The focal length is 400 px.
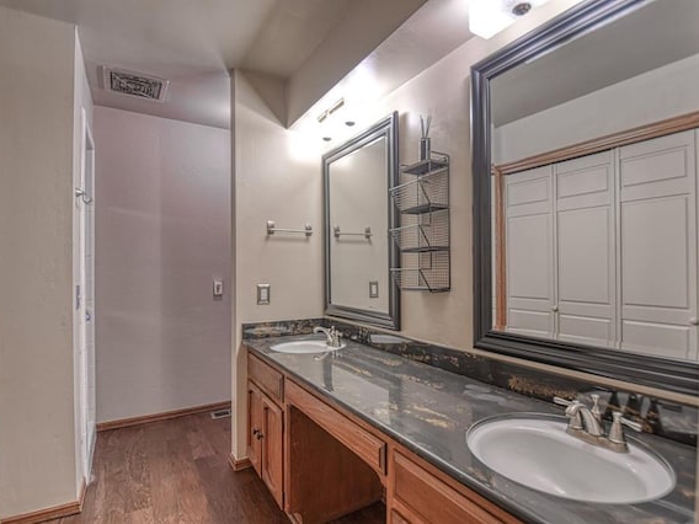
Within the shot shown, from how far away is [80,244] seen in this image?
2.23 metres

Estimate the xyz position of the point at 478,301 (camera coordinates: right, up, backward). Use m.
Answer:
(0.49, -0.15, -1.51)

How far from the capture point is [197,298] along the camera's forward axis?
3.38 metres

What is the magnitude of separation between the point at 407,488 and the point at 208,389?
9.12ft

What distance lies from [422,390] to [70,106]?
2.15 meters

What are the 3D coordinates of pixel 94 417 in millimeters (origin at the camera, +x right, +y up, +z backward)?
(-1779, -1087, -2826)

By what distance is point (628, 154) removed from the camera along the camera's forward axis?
3.53ft

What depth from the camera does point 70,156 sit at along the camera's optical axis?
2.01 meters

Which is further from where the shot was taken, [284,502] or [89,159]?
[89,159]

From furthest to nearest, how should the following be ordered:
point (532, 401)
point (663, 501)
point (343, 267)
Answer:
1. point (343, 267)
2. point (532, 401)
3. point (663, 501)

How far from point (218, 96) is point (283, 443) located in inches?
91.9

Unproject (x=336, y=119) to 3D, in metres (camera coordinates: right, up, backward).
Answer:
(-0.07, 0.85, -2.39)

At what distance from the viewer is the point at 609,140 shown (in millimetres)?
1125

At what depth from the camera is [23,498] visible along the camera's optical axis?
6.30ft

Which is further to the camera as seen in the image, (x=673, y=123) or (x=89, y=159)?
(x=89, y=159)

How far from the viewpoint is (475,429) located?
3.55 feet

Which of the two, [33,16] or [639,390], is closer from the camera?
[639,390]

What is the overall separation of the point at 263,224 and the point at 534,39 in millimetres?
1763

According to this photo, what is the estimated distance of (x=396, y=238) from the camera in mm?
2006

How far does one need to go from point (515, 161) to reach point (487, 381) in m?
0.81

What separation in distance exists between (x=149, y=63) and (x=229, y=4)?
2.72 ft

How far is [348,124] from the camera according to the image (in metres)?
2.39

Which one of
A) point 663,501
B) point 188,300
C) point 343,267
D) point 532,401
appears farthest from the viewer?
point 188,300
